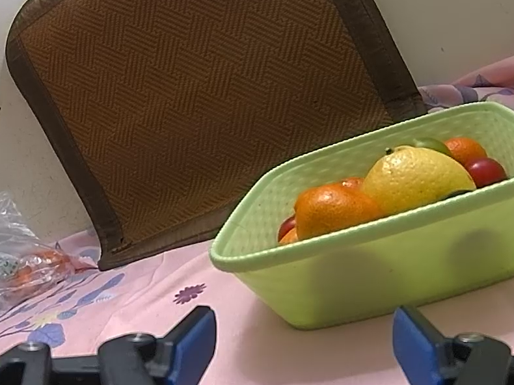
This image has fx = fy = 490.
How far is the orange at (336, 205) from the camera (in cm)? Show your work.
Actual size ≈ 3.6 cm
Opposite edges: (296, 217), (369, 197)
Size in the image = √((369 - 296)² + (217 - 197)²) = 76 px
Distance = focal length · actual size / size in the image = 490 · 3.6 / 76 = 23.2 cm
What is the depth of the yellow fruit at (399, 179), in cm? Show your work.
Actual size ≈ 5.0 cm
Opposite edges: (363, 191), (456, 161)
Size in the image = √((456 - 363)² + (191 - 161)²) = 98 px
Distance = focal length · actual size / size in the image = 490 · 5.0 / 98 = 25.0 cm
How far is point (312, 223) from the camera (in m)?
0.225
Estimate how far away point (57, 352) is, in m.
0.319
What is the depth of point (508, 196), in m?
0.183
